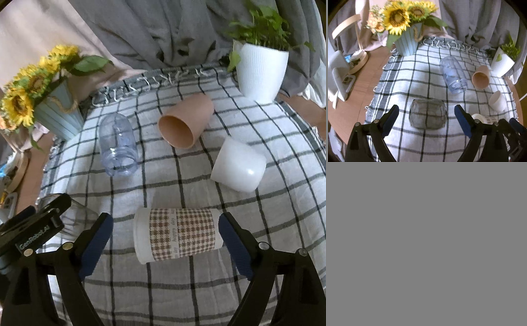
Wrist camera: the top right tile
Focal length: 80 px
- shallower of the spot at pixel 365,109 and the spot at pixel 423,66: The spot at pixel 365,109.
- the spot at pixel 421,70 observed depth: 287 millimeters.
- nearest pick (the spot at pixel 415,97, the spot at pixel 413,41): The spot at pixel 415,97.
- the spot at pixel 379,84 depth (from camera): 241 millimeters.
